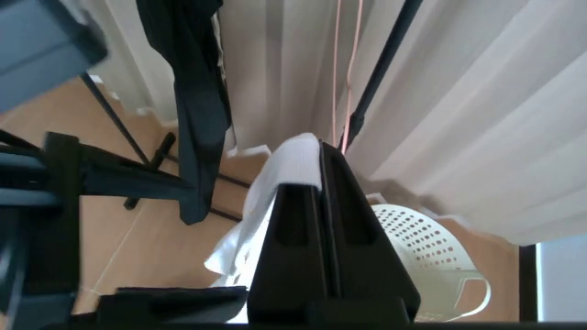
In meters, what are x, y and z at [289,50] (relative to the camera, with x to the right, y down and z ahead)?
(-0.008, -0.315, 0.805)

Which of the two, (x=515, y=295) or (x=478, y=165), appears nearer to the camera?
(x=478, y=165)

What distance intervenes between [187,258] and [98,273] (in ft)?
1.106

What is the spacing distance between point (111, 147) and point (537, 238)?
75.42 inches

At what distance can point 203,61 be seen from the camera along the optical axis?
569mm

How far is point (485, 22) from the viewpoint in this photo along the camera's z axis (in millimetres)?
578

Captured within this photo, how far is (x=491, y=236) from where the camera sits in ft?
4.416

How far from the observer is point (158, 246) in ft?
3.951

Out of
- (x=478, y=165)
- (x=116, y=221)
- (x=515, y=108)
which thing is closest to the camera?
(x=515, y=108)

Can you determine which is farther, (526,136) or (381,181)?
(381,181)

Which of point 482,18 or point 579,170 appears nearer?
point 482,18

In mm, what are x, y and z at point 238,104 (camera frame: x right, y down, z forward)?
(-194, -224, 1079)

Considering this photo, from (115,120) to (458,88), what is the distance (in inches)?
42.94

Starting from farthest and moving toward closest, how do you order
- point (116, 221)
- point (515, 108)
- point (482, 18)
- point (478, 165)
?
point (116, 221)
point (478, 165)
point (515, 108)
point (482, 18)

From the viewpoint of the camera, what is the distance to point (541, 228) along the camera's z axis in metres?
1.144

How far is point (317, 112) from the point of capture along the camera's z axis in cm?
102.1

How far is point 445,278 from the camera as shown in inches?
41.28

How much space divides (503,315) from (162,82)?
5.506 feet

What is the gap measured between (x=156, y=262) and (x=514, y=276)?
153.2cm

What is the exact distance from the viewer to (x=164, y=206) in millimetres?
1280

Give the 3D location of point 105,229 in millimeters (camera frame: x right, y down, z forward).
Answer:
(-775, 262, 1212)

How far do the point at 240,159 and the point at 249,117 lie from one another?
0.313 m

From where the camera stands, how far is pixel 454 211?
1.285 m
